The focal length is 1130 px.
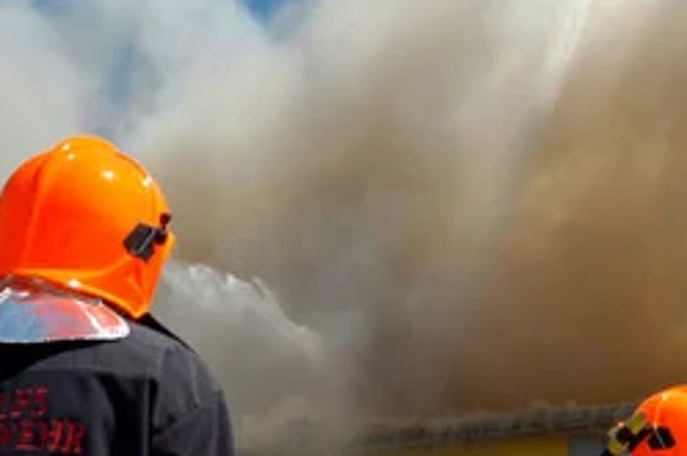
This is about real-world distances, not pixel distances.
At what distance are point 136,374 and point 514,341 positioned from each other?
13.7m

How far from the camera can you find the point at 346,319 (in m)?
15.5

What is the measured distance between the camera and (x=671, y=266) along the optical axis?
14916 millimetres

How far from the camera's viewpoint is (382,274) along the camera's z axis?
1585 cm

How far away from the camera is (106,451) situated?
1813mm

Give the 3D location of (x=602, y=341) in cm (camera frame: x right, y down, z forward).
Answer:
(346, 152, 1482)

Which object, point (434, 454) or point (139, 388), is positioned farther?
point (434, 454)

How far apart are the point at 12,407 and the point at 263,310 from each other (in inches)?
532

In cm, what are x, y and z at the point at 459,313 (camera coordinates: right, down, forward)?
(158, 116, 1531)

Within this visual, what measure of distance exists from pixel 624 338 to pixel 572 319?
0.76m

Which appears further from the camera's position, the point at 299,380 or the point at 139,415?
the point at 299,380

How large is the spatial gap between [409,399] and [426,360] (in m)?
0.57

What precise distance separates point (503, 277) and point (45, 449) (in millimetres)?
13837

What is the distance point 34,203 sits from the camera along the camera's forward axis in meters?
2.22

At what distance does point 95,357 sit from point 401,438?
508 inches

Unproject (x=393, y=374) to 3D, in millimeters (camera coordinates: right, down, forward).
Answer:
(681, 1958, 15213)

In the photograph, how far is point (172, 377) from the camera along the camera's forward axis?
6.23ft

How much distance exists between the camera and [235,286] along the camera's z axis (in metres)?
15.5

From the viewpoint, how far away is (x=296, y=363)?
14958 mm

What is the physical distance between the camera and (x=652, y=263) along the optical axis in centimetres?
1497
